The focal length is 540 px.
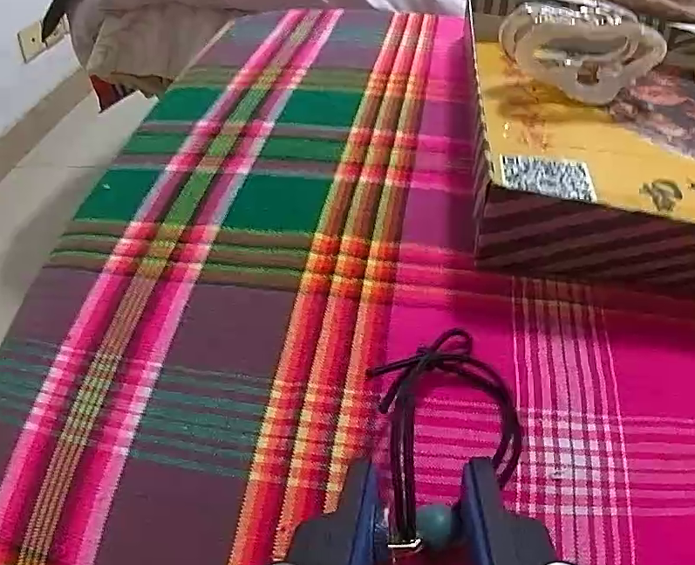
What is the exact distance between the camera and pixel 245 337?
0.535 ft

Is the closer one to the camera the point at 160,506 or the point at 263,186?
the point at 160,506

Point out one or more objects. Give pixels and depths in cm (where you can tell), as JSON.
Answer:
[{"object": "cord bracelet", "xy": [450, 422]}, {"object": "box", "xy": [692, 195], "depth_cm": 20.4}, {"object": "cloth", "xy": [221, 212], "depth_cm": 20.4}]

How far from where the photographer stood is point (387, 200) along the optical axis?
0.206 meters

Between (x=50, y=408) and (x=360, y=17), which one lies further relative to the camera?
(x=360, y=17)

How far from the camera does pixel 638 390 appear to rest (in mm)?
144

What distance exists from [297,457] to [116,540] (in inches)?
2.17

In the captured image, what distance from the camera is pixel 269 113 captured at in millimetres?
255

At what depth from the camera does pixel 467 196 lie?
0.207 metres

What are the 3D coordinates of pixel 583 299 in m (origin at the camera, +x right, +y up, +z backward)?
(0.080, -0.005, -0.169)

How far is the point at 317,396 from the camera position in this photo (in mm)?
148

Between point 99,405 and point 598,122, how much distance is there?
0.827 feet

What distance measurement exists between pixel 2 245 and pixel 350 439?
115.6 cm

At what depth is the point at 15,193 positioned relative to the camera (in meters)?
1.121

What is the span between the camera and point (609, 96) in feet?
0.837

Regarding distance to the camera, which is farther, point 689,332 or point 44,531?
point 689,332

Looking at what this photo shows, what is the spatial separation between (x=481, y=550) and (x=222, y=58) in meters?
0.312

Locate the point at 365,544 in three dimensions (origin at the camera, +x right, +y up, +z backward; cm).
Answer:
(0.2, -4.5, -8.6)
